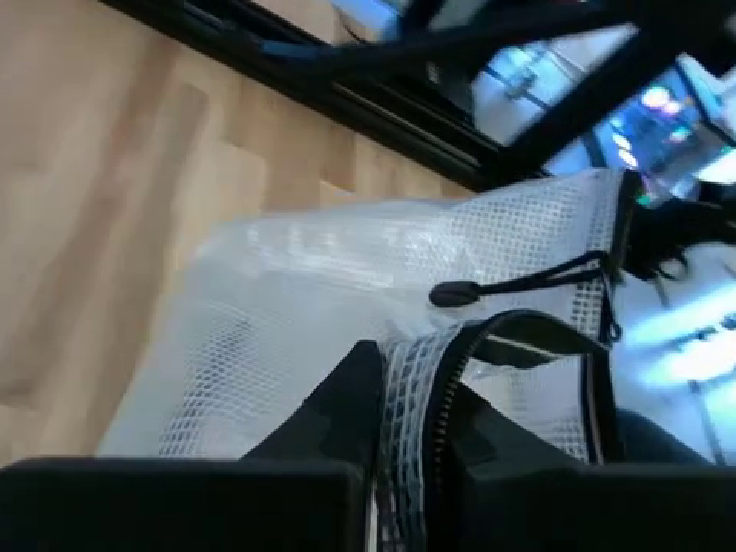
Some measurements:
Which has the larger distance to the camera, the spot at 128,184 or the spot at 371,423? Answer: the spot at 128,184
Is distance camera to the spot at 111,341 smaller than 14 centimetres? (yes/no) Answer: no
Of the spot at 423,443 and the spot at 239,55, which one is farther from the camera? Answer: the spot at 239,55
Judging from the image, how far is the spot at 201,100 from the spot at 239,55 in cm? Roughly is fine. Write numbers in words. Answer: six centimetres
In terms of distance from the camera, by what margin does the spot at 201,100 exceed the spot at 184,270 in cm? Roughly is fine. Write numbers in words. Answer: eight centimetres
